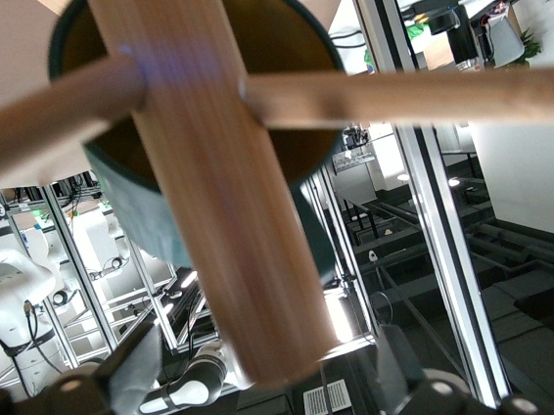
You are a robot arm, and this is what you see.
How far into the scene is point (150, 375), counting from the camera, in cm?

14.4 centimeters

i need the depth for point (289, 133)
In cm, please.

10.5 centimeters

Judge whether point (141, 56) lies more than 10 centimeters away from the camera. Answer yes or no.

no

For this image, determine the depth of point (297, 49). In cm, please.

11.8 centimeters

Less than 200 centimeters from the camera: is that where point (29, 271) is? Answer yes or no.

yes

